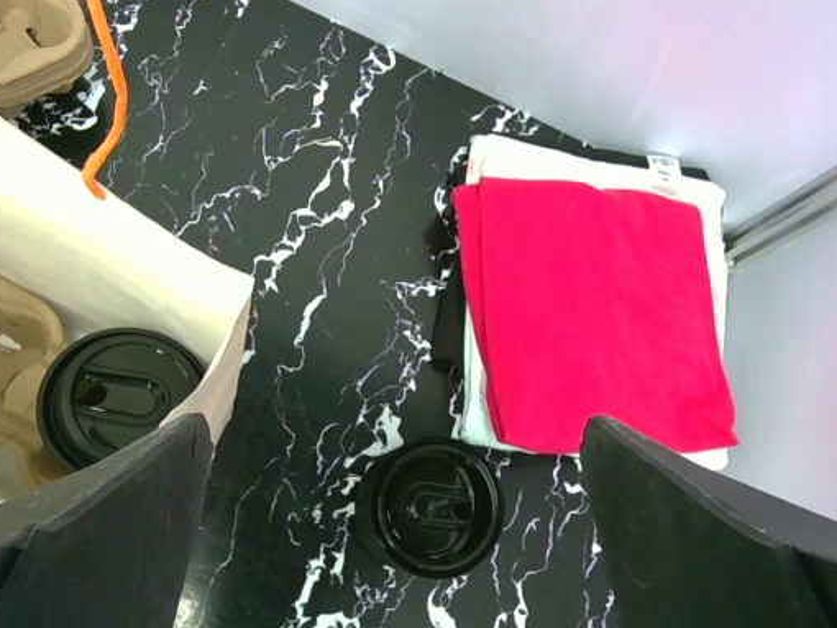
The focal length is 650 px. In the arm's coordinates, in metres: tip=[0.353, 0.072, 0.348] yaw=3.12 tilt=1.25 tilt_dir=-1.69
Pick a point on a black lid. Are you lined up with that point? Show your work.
Black lid: at (109, 389)
Going straight down, the gripper lands at: (267, 537)
Gap right in the picture ≈ -0.096 m
Gap up in the picture ≈ 0.063 m
Picture right, in the arm's axes = (cos(yaw), sin(yaw)) = (cos(3.12), sin(3.12)) = (-1.000, 0.022)
Picture up, in the arm's axes = (-sin(yaw), cos(yaw)) = (-0.022, -1.000)
Move = gap right * picture right + gap up * picture up = -0.096 * (-1.000, 0.022) + 0.063 * (-0.022, -1.000) = (0.095, -0.065) m
New position = tip + move = (0.353, 0.072) + (0.095, -0.065) = (0.448, 0.007) m
Length of the move = sqrt(0.095^2 + (-0.065)^2) = 0.115 m
Lined up (within 0.02 m)? 0.115 >= 0.02, so no
